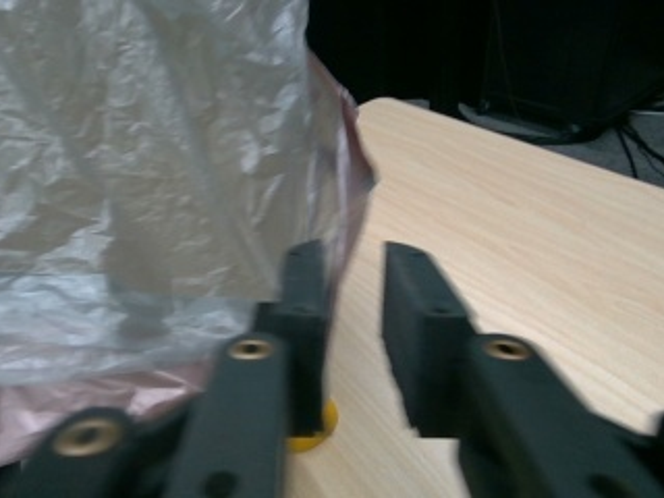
Of the spot at (606, 306) and the spot at (565, 401), which has the smaller depth? Answer in a sentence.
Answer: That would be the spot at (565, 401).
Range to the spot at (557, 266)? Tell me briefly.
Answer: 40.0 cm, roughly.
Please tell me the depth of the spot at (652, 467) as seen from the camera. Tell me briefly.
Answer: Depth: 5.7 cm.
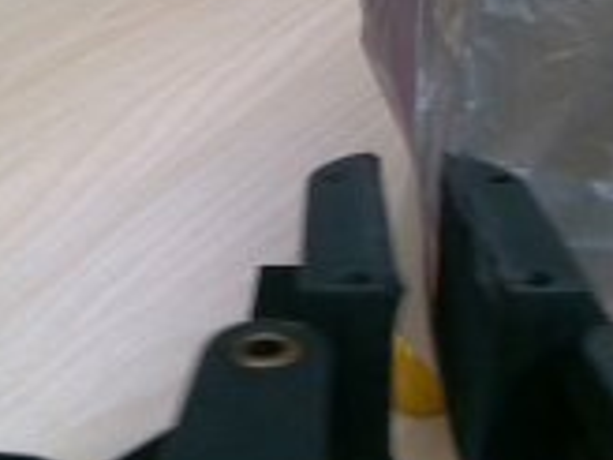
Of the spot at (300, 375) and the spot at (315, 84), which has the smaller depth? Answer in a sentence.
Answer: That would be the spot at (300, 375).
Range to the spot at (312, 443)? Tell me briefly.
Answer: 6.2 cm, roughly.
Please tell me the depth of the spot at (278, 387) as seen from the camera. Tell me briefly.
Answer: Depth: 6.8 cm.
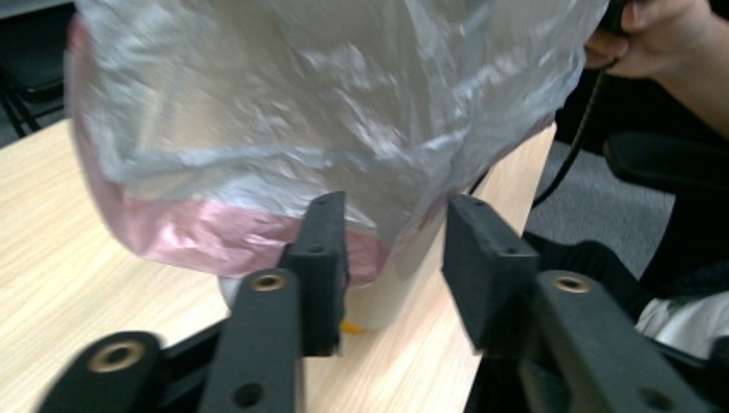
Of the spot at (263, 329) and the spot at (587, 203), which has the smaller depth? Answer in a sentence.
Answer: That would be the spot at (263, 329).
Range to the spot at (679, 284)? Tell me briefly.
Answer: 46.2 cm, roughly.
Please tell me the depth of the spot at (128, 326) as seen from the camera. Tell me briefly.
Answer: Depth: 32.0 cm.
